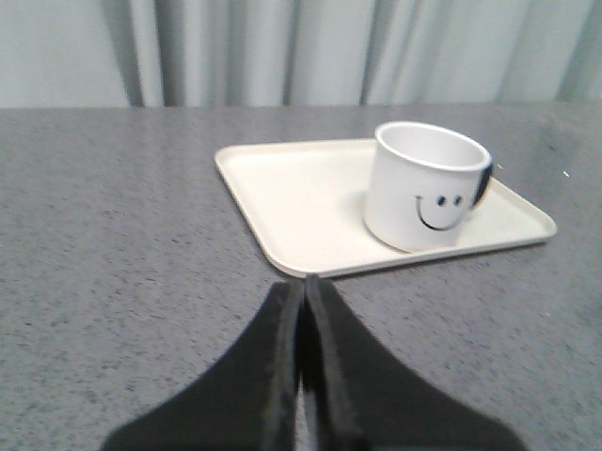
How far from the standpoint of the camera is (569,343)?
1.095 ft

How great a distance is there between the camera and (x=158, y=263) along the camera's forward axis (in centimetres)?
34.8

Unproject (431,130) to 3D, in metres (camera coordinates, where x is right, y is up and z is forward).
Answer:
(0.119, 0.068, 0.425)

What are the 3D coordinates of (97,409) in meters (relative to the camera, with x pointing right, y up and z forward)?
(-0.107, -0.107, 0.243)

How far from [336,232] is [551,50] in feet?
2.31

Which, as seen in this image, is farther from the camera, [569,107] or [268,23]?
[569,107]

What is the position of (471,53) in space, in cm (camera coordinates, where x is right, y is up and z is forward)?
(29.2, 26.1, 79.9)

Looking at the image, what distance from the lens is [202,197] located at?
17.22 inches

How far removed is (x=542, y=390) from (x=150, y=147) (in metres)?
0.43

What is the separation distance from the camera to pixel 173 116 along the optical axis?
595mm

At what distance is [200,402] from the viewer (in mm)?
65

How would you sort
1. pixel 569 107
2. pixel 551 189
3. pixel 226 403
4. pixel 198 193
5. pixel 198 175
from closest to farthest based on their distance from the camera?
pixel 226 403
pixel 198 193
pixel 198 175
pixel 551 189
pixel 569 107

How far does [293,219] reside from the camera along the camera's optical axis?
424mm

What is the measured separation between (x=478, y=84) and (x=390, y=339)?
65.9 cm

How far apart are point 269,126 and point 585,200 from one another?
1.300 feet

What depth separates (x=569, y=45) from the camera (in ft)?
2.87

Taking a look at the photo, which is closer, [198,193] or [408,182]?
[408,182]

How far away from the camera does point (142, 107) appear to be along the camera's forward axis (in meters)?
0.61

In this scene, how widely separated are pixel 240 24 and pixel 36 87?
0.881 feet

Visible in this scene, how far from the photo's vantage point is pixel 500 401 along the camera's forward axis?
281 mm

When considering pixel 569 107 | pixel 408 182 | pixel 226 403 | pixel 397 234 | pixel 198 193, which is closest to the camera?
pixel 226 403

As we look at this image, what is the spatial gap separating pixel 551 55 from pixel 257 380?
0.98 meters
